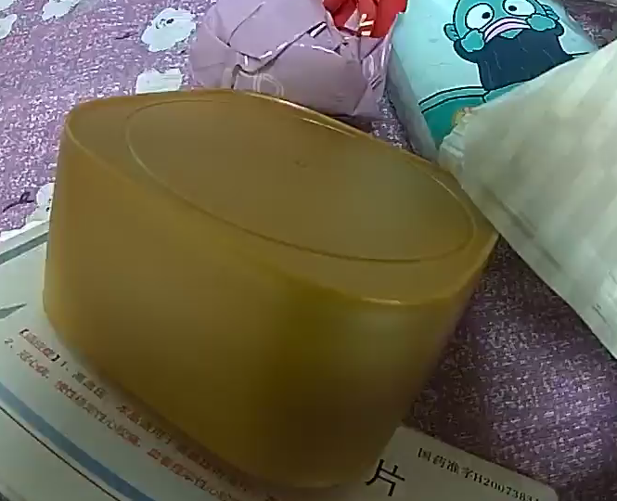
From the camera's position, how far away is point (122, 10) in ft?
0.577

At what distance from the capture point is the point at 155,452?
2.90 inches

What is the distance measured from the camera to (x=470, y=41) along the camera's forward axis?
12.9 centimetres

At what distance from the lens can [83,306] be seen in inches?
3.09

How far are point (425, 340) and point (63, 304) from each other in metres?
0.053

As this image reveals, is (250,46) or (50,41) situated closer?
(250,46)

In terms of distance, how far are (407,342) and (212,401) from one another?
0.086 feet

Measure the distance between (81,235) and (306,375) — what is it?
3.6 centimetres

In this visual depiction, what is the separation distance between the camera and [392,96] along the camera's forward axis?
142mm

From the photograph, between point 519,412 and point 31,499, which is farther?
point 519,412

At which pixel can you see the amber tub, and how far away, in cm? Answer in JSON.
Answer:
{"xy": [262, 276], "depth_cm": 6.5}

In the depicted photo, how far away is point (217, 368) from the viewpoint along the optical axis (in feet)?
0.230

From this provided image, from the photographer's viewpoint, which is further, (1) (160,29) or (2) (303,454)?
(1) (160,29)

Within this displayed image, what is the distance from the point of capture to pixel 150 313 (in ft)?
0.236

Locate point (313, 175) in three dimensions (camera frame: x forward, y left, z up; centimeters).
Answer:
(8.9, -0.1, 1.2)

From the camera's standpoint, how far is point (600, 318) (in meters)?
0.078

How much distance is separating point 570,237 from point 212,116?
63mm

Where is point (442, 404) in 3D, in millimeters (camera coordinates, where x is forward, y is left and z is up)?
(111, -26, -32)
